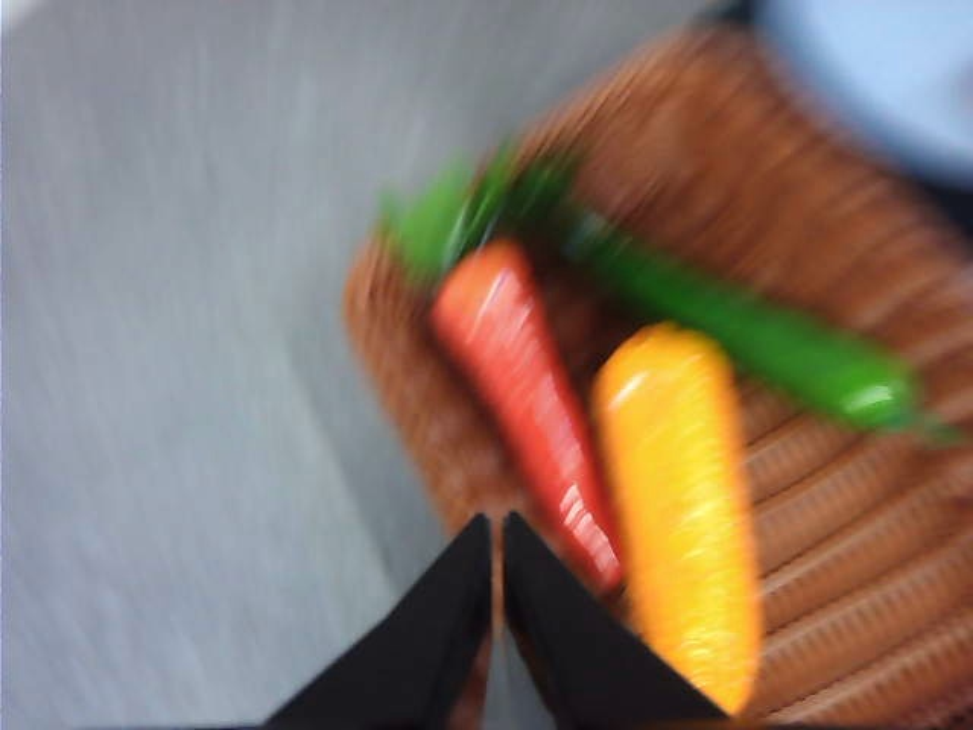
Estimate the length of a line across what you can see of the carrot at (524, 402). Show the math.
True size ≈ 13.9 cm
Endpoints: (468, 259), (595, 585)
Size in the image = √((595 − 468)² + (585 − 259)²) = 350 px
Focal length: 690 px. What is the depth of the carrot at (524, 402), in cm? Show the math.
Depth = focal length × true size ÷ size in the image = 690 × 13.9 ÷ 350 = 27.4 cm
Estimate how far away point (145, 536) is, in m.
0.381
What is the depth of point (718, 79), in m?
0.270
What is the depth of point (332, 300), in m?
0.377
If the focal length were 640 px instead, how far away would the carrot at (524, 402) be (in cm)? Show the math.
Depth = focal length × true size ÷ size in the image = 640 × 13.9 ÷ 350 = 25.4 cm
